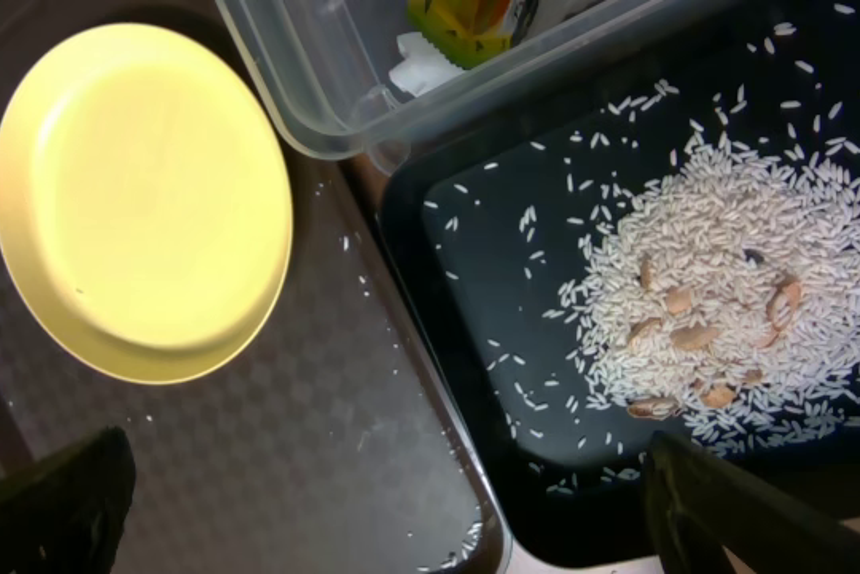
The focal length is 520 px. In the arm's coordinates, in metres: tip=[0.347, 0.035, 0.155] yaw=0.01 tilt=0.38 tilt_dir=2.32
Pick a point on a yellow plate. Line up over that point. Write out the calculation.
Yellow plate: at (142, 214)
Going straight down, the gripper lands at: (469, 309)
Offset right in the picture ≈ -0.182 m
Offset up in the picture ≈ 0.043 m
Picture right, in the arm's axes = (cos(yaw), sin(yaw)) = (cos(0.01), sin(0.01)) = (1.000, 0.010)
Picture up, in the arm's axes = (-sin(yaw), cos(yaw)) = (-0.010, 1.000)
Move = offset right × picture right + offset up × picture up = -0.182 × (1.000, 0.010) + 0.043 × (-0.010, 1.000) = (-0.182, 0.041) m
New position = tip + move = (0.347, 0.035) + (-0.182, 0.041) = (0.165, 0.076) m
Distance to move = √((-0.182)² + 0.041²) = 0.187 m
Lined up to begin with (within 0.02 m)? 0.187 ≥ 0.02, so no
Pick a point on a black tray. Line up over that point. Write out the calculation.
Black tray: at (578, 531)
Going straight down, the gripper lands at: (469, 309)
Offset right in the picture ≈ 0.057 m
Offset up in the picture ≈ -0.105 m
Picture right, in the arm's axes = (cos(yaw), sin(yaw)) = (cos(0.01), sin(0.01)) = (1.000, 0.010)
Picture up, in the arm's axes = (-sin(yaw), cos(yaw)) = (-0.010, 1.000)
Move = offset right × picture right + offset up × picture up = 0.057 × (1.000, 0.010) + (-0.105) × (-0.010, 1.000) = (0.058, -0.104) m
New position = tip + move = (0.347, 0.035) + (0.058, -0.104) = (0.405, -0.069) m
Distance to move = √(0.058² + (-0.104)²) = 0.119 m
Lined up to begin with (within 0.02 m)? 0.119 ≥ 0.02, so no
